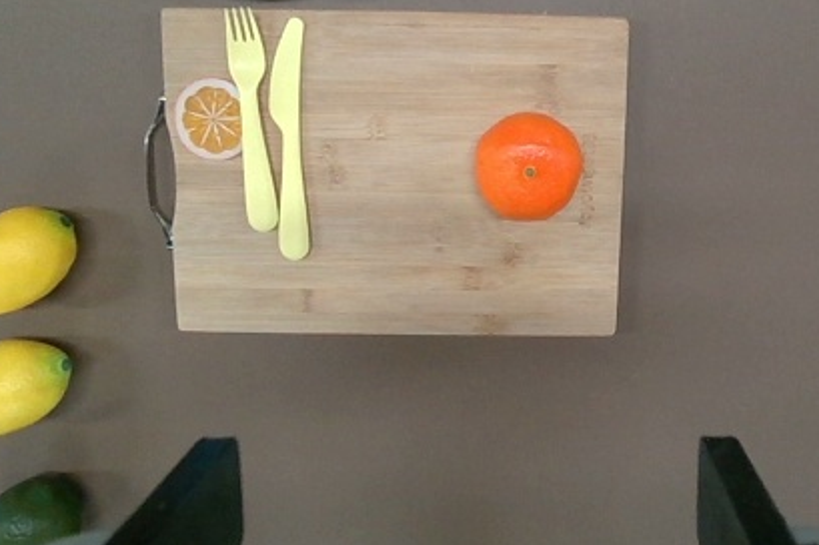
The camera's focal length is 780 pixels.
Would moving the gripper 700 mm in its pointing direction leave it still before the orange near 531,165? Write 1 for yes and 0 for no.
0
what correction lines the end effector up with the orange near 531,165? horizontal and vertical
16 mm to the right and 29 mm up
